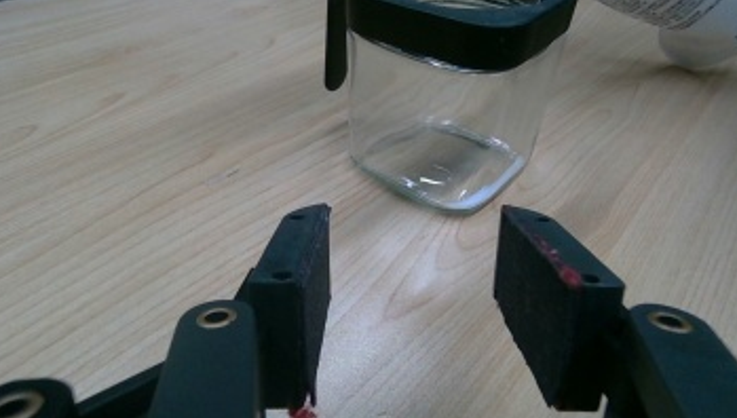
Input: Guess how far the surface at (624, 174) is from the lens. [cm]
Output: It's roughly 22.2 cm from the lens.
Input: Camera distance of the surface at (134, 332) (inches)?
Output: Maybe 6.0 in.
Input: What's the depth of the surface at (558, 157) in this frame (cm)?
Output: Somewhere near 23.2 cm.
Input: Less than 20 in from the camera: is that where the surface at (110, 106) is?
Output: Yes
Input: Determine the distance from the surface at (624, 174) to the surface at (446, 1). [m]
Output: Looks like 0.119 m.
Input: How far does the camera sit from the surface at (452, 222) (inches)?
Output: 7.7 in or so.
